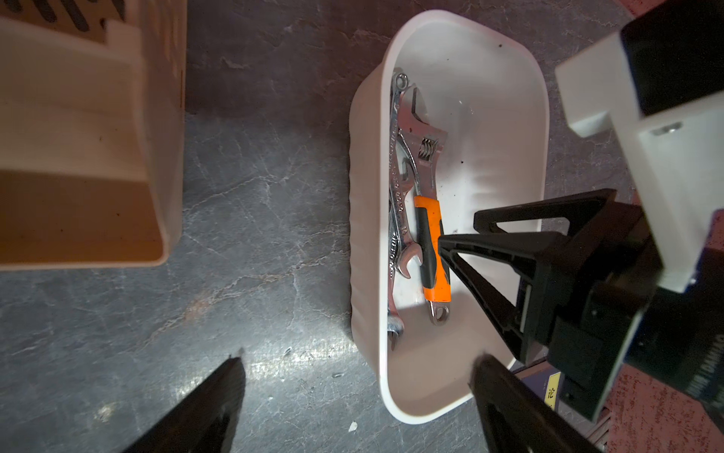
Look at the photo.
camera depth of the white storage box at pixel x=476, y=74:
204 mm
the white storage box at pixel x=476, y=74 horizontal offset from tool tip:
Right: 95 mm
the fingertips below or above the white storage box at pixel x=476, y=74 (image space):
Below
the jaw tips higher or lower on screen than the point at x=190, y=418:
Higher
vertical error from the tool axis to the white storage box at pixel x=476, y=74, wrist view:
Up: 97 mm
